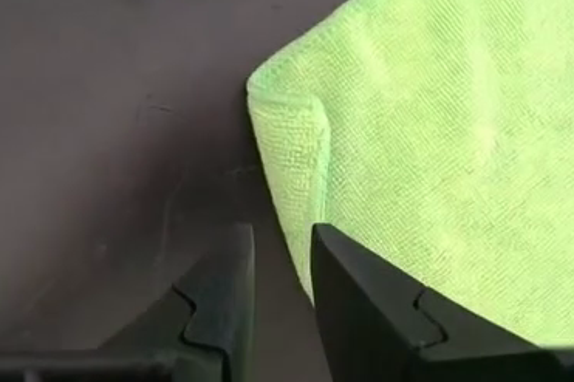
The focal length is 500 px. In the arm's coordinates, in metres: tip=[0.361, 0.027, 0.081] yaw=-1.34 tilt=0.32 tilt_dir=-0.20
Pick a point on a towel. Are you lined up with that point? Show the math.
Towel: at (489, 118)
Spot straight below the gripper: (235, 198)
Gap right in the picture ≈ 0.103 m
Gap up in the picture ≈ 0.030 m
Picture right, in the arm's axes = (cos(yaw), sin(yaw)) = (cos(-1.34), sin(-1.34)) = (0.229, -0.973)
Picture up, in the arm's axes = (-sin(yaw), cos(yaw)) = (0.973, 0.229)
Move = gap right × picture right + gap up × picture up = 0.103 × (0.229, -0.973) + 0.030 × (0.973, 0.229) = (0.053, -0.093) m
Goal = tip + move = (0.361, 0.027) + (0.053, -0.093) = (0.414, -0.066) m
Distance to move = √(0.053² + (-0.093)²) = 0.107 m
Lined up (within 0.02 m)? 0.107 ≥ 0.02, so no
